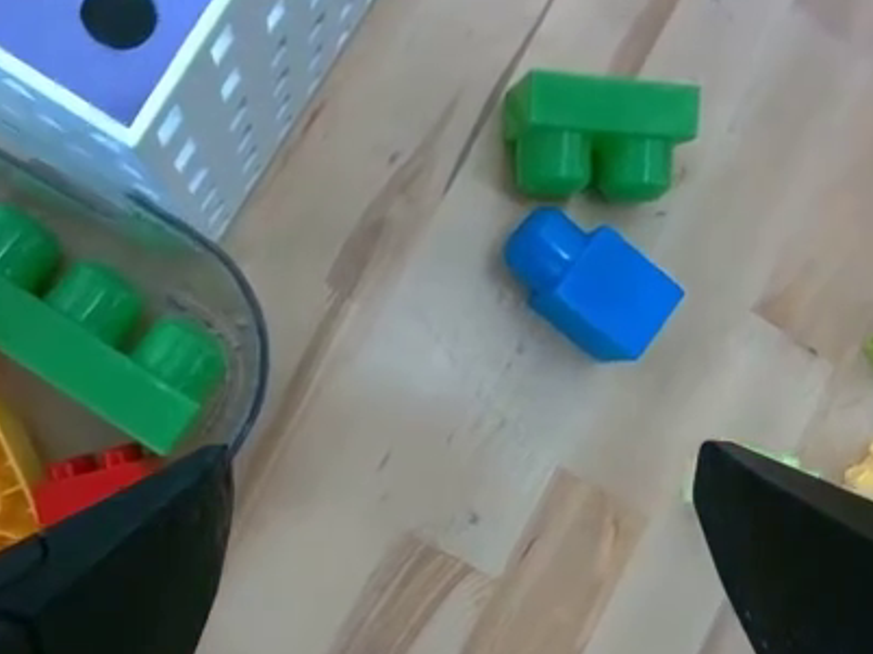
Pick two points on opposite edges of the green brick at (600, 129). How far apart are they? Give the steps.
Actual size ≈ 4.0 cm
Opposite edges: (599, 189), (602, 78)
Size in the image = √((602 - 599)² + (189 - 78)²) = 111 px
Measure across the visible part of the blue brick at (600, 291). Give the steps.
Actual size ≈ 6.0 cm
Opposite edges: (522, 226), (655, 337)
Size in the image = √((655 - 522)² + (337 - 226)²) = 173 px
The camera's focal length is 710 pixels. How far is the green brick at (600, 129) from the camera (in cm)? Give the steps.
Distance from the camera = focal length × actual size / size in the image = 710 × 4.0 / 111 = 25.6 cm
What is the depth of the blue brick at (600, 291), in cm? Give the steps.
Distance from the camera = focal length × actual size / size in the image = 710 × 6.0 / 173 = 24.6 cm
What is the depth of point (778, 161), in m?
0.287
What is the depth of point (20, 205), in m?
0.239
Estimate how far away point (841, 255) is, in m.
0.290
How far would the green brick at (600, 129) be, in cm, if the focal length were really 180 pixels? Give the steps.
Distance from the camera = focal length × actual size / size in the image = 180 × 4.0 / 111 = 6.5 cm
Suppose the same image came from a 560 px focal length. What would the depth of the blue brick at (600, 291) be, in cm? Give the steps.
Distance from the camera = focal length × actual size / size in the image = 560 × 6.0 / 173 = 19.4 cm
